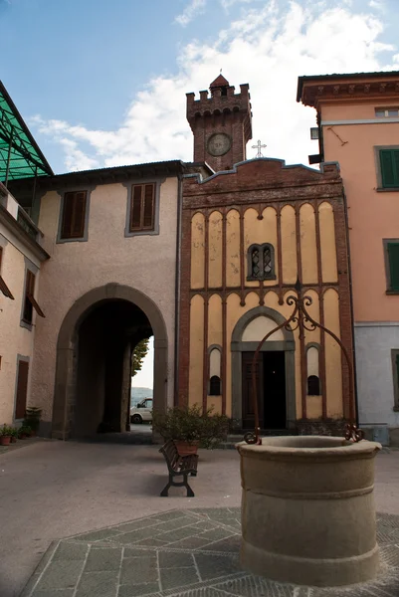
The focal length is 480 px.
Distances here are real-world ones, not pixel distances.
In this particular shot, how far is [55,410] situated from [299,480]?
12595 millimetres

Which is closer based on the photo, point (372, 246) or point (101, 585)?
point (101, 585)

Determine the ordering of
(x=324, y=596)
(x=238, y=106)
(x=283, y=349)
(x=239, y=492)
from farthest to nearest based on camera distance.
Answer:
(x=238, y=106), (x=283, y=349), (x=239, y=492), (x=324, y=596)

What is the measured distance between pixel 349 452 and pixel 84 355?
1470 centimetres

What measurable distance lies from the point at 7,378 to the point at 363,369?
10631 mm

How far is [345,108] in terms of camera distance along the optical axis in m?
16.5

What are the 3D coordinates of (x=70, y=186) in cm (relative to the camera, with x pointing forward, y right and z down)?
(1723, -468, -405)

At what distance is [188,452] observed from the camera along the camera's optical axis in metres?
10.3

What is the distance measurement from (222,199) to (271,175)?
68.9 inches

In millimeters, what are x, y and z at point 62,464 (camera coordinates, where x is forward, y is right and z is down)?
(10953, -3157, 3810)

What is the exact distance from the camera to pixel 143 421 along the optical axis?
101 feet

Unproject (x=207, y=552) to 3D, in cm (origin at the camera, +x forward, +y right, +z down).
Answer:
(491, 8, 262)

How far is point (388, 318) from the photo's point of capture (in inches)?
572

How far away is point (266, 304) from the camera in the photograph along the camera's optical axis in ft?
47.9

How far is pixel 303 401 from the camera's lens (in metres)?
13.7

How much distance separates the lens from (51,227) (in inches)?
672

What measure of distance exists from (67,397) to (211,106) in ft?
83.2

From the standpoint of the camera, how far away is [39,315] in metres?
16.3

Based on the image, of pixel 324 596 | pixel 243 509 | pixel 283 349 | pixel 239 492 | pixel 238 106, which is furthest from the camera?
pixel 238 106

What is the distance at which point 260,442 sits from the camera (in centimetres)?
502

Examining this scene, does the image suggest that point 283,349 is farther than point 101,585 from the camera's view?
Yes

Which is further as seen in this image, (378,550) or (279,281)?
(279,281)

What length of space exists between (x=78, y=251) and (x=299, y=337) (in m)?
8.10
